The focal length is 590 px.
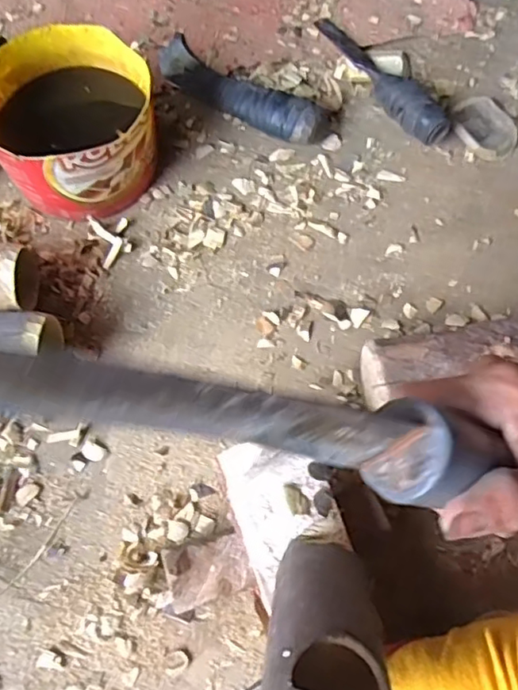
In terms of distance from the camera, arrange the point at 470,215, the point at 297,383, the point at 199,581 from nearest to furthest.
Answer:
the point at 199,581 → the point at 297,383 → the point at 470,215

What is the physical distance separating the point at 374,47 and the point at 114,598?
585 mm

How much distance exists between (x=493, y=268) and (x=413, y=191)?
104 mm

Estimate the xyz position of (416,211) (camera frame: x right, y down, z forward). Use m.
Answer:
(0.149, -0.127, 0.563)

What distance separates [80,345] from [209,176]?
21.0cm

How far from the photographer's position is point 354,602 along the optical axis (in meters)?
0.309

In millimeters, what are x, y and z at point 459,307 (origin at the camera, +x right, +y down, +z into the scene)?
(179, -34, 533)

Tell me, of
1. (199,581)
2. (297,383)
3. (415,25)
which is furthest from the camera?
(415,25)

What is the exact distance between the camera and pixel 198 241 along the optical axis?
55.0 cm

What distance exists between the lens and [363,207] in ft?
1.852

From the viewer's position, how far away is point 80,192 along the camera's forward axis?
0.510 m

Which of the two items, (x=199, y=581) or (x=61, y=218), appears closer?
(x=199, y=581)

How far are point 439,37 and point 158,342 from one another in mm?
448

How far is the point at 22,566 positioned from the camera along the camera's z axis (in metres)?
0.452

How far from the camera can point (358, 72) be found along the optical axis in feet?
1.975

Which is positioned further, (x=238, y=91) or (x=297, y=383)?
(x=238, y=91)

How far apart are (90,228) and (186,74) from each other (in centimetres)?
20.3

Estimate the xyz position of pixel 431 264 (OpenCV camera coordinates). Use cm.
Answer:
(15.9, -7.5, 54.7)

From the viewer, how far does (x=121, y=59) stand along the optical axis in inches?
20.97

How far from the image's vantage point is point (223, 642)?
1.451 feet

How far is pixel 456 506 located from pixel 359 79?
502 millimetres

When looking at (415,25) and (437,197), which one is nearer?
(437,197)

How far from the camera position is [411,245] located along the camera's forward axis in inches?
21.74
